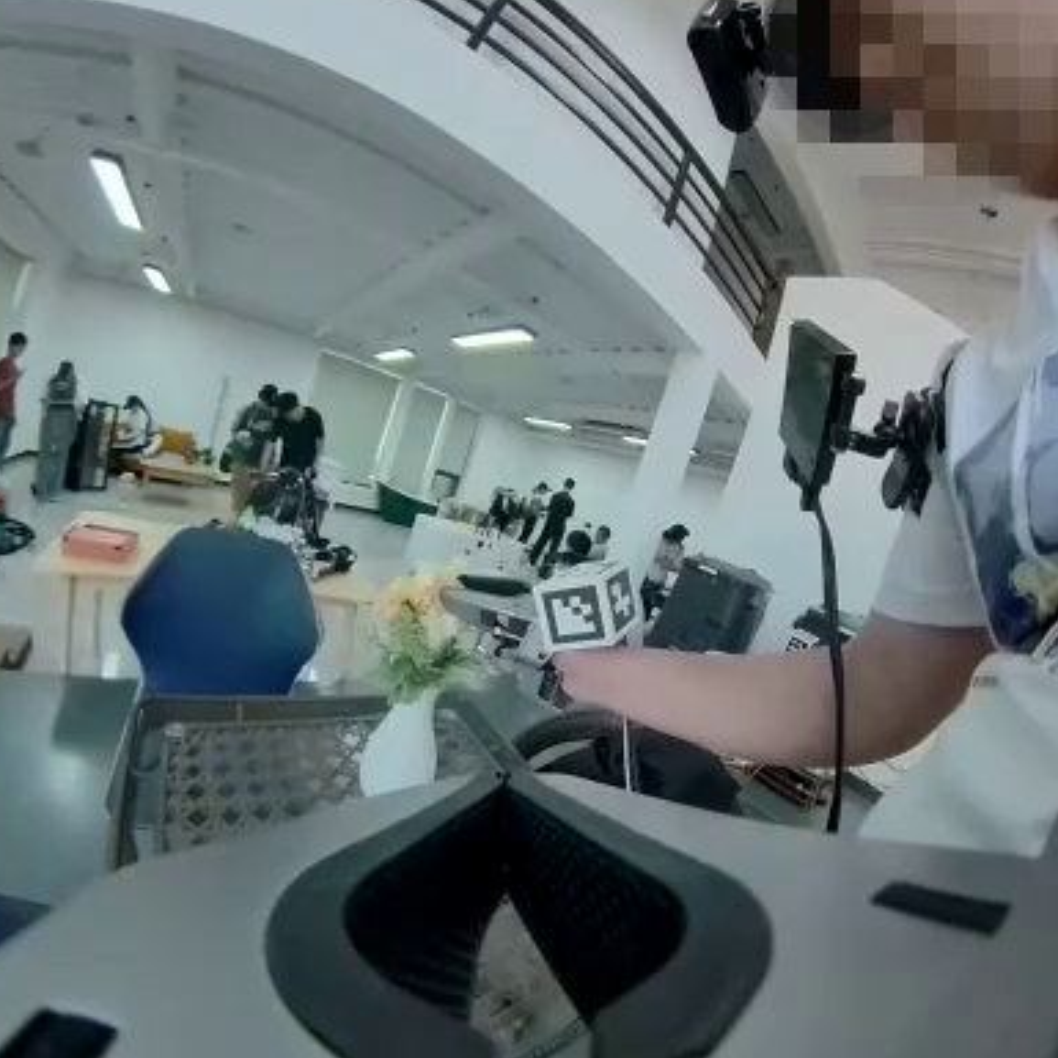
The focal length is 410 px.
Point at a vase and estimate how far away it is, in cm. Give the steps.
Position in the image: (397, 748)
Edge pixels: (366, 743), (435, 743)
Size in the image = 435 - 366 = 69 px
True size: about 9.0 cm
Distance from the camera = focal length * true size / size in the image = 410 * 9.0 / 69 = 53.5 cm
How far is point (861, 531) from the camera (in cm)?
239.6
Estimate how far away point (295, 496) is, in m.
1.84
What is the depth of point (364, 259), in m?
3.02
